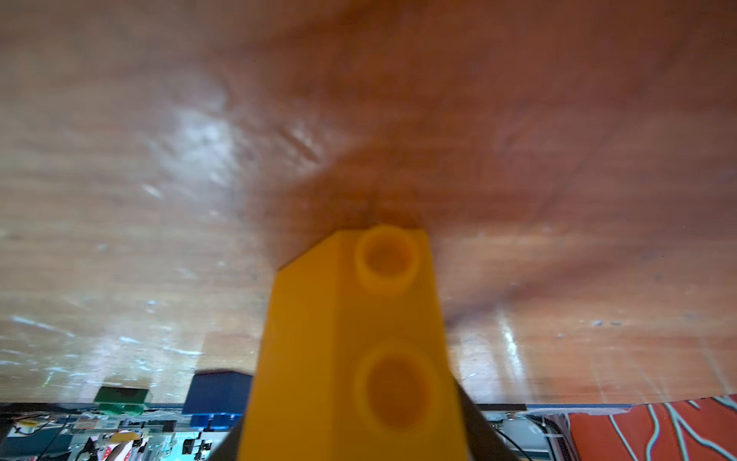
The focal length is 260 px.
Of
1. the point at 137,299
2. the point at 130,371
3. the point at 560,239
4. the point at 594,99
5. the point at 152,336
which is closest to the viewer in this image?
the point at 594,99

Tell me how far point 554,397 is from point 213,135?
36.1 cm

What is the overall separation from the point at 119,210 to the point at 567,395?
13.86 inches

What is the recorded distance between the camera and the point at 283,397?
0.142 feet

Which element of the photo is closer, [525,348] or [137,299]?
[137,299]

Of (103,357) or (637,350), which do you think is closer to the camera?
(637,350)

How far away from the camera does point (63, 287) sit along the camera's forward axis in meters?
0.070

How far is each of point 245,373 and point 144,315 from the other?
3.86 inches

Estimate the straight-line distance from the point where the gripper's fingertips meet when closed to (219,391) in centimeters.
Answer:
10.6

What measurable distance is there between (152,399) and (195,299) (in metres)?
0.301

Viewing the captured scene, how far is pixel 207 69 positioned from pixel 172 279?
0.057m

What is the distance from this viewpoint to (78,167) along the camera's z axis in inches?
1.52

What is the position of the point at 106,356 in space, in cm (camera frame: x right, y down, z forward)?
(-13.8, 6.7, 14.0)

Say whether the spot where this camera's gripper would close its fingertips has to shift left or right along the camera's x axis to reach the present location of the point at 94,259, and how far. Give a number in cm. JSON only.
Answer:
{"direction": "left", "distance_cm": 6.1}

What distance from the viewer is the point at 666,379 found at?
18.0 centimetres

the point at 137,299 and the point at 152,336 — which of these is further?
the point at 152,336

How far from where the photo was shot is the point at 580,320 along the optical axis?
0.088 meters

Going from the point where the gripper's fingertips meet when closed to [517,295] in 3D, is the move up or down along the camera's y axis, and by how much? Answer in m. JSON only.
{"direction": "up", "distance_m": 0.032}

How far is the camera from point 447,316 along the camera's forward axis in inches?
3.32

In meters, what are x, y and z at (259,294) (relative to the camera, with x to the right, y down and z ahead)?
(-0.029, 0.018, 0.073)

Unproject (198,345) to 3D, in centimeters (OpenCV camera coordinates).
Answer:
(-7.4, 5.2, 11.9)

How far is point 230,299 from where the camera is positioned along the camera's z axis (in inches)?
2.99

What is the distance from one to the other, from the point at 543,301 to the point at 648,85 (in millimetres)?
61

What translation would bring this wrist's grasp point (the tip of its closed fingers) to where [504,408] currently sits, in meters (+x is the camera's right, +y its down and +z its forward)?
(0.173, 0.157, 0.216)

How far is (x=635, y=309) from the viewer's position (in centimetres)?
7.9

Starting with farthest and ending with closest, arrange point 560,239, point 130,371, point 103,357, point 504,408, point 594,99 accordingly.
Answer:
point 504,408, point 130,371, point 103,357, point 560,239, point 594,99

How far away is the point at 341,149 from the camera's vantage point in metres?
0.036
